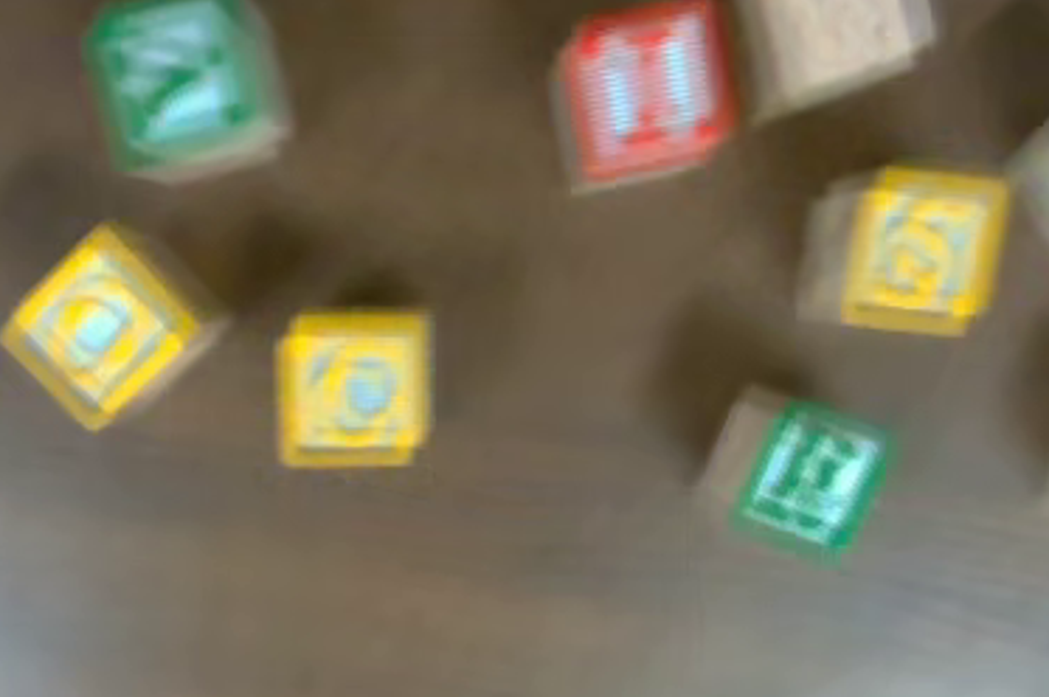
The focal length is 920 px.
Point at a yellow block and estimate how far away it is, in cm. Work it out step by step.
Pixel: (355, 386)
Opposite edges: (277, 387), (431, 387)
Apparent size = 431 - 277 = 154 px
Physical size ≈ 3.5 cm
Depth = focal length · physical size / apparent size = 920 · 3.5 / 154 = 20.9 cm
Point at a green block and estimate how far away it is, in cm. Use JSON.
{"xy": [802, 473], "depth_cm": 21.8}
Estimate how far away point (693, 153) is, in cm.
20.7
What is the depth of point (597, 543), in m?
0.250
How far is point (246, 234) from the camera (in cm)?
23.0
